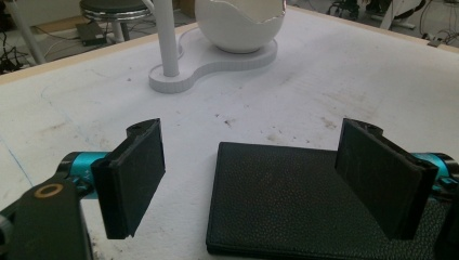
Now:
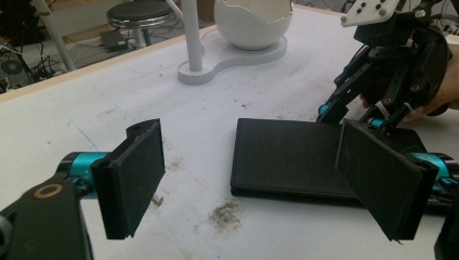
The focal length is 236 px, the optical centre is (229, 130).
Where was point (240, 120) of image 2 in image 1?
[223, 145]
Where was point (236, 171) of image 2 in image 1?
[214, 222]
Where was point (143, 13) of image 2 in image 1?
[121, 5]
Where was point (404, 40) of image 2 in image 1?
moved
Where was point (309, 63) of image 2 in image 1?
[301, 70]
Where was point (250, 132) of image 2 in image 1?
[234, 162]
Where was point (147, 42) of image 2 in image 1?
[126, 37]
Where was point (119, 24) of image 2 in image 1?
[94, 16]
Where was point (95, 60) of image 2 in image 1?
[70, 53]
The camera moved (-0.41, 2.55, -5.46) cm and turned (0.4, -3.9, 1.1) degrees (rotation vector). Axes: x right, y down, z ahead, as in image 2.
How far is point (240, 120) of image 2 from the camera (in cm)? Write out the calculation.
Same point in image 1: (223, 145)
Lens distortion: small
Without the rotation = (223, 145) rotated by (-0.4, 3.9, -1.1) degrees = (239, 147)
Disparity in y = 147 − 120 = 27 px
Pixels from centre = 147 − 130 = 17 px
Depth = (focal length × move down − pixels from centre × move ahead) ÷ disparity = (236 × 2.55 − 17 × (-5.46)) ÷ 27 = (601.8 − (-92.82)) ÷ 27 = 694.62 ÷ 27 = 25.7 cm
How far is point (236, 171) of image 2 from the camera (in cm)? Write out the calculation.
Same point in image 1: (214, 222)
Lens distortion: small
Without the rotation = (214, 222) rotated by (-0.4, 3.9, -1.1) degrees = (232, 224)
Disparity in y = 224 − 171 = 53 px
Pixels from centre = 224 − 130 = 94 px
Depth = (focal length × move down − pixels from centre × move ahead) ÷ disparity = (236 × 2.55 − 94 × (-5.46)) ÷ 53 = (601.8 − (-513.24)) ÷ 53 = 1115.04 ÷ 53 = 21.0 cm
